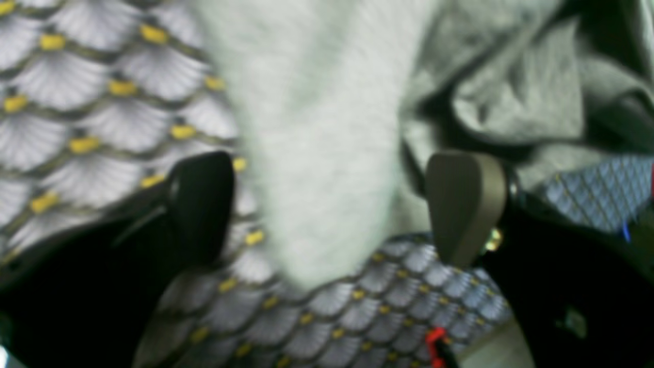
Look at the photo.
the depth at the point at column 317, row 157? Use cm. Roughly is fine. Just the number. 15
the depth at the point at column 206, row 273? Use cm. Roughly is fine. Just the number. 14
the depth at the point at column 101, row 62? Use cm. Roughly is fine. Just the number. 11
